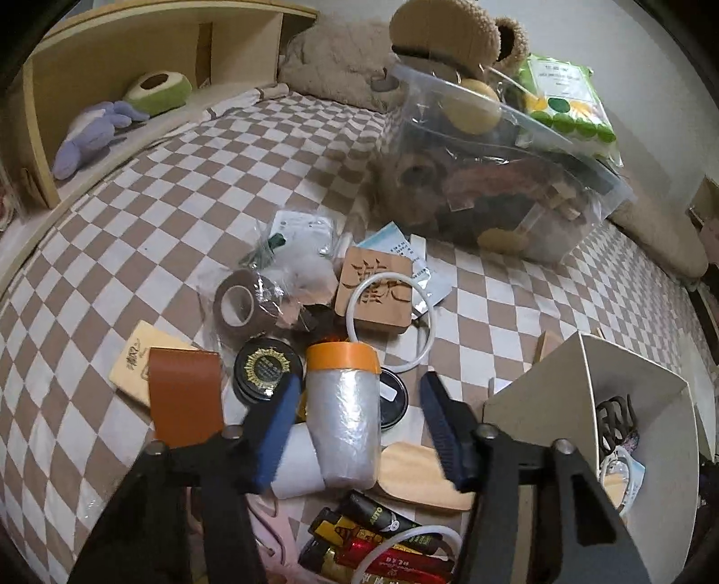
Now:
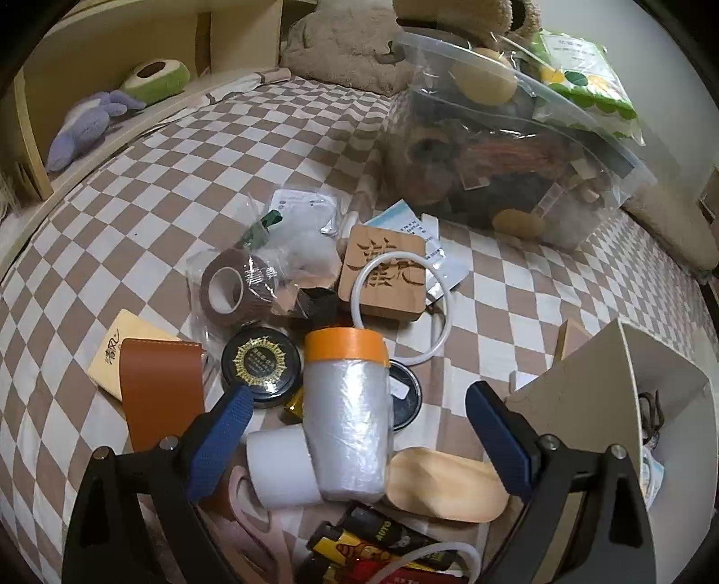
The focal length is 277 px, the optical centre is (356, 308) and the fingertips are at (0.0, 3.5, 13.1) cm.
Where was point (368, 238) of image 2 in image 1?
[361, 259]
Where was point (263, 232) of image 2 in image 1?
[269, 254]
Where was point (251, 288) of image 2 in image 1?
[261, 305]
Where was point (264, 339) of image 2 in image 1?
[271, 349]
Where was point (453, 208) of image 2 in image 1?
[440, 227]
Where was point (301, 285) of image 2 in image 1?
[303, 302]
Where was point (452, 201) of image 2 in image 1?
[439, 221]
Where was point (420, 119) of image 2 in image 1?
[410, 146]
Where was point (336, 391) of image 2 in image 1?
[333, 395]
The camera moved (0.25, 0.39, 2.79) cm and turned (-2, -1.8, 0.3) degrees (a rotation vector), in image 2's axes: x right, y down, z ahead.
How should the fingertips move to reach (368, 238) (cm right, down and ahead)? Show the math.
Match in image 1: (361, 259)
Lens distortion: too large to triangulate
Estimated depth ≈ 22.0 cm
Right of the camera ≈ 0.9 cm
Down from the camera ≈ -5.7 cm
Offset = (right, down, depth) - fingertips = (0.9, -5.7, 22.0) - (0.0, 3.5, 13.1) = (0.9, -9.2, 8.9) cm
Between the fingers? no
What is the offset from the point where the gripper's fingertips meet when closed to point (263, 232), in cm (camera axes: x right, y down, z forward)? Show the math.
Match in image 1: (269, 254)
Lens distortion: too large to triangulate
Estimated depth ≈ 18.7 cm
Right of the camera ≈ -6.8 cm
Down from the camera ≈ -5.5 cm
Offset = (right, down, depth) - fingertips = (-6.8, -5.5, 18.7) - (0.0, 3.5, 13.1) = (-6.8, -9.0, 5.6) cm
Between the fingers? no
